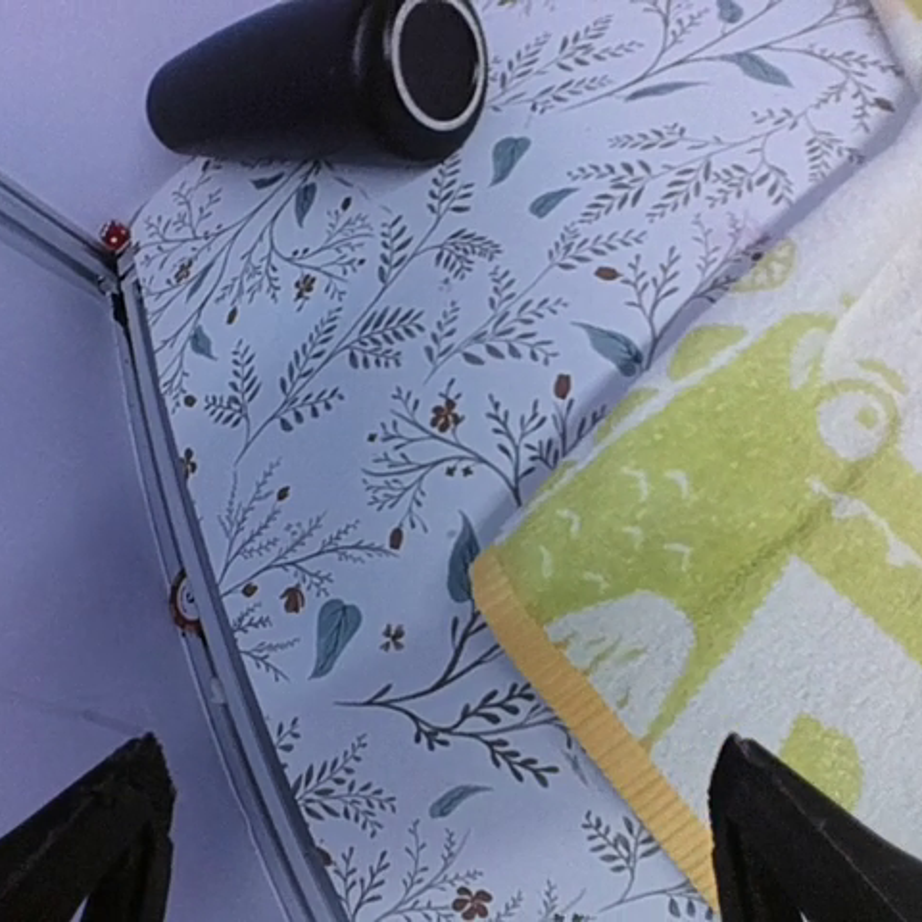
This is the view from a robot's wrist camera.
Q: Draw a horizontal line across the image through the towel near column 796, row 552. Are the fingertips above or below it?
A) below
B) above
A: A
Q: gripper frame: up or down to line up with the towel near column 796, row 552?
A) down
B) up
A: A
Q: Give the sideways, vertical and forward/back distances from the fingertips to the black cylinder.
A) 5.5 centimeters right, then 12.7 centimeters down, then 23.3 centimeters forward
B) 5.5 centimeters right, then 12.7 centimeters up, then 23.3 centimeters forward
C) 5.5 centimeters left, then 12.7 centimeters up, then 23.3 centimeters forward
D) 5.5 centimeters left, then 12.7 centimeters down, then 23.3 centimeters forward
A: C
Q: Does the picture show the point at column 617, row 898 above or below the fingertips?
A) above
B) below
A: B
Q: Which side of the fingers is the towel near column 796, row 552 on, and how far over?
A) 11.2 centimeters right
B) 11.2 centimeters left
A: A
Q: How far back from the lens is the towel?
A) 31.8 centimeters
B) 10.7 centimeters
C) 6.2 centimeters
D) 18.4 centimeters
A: D
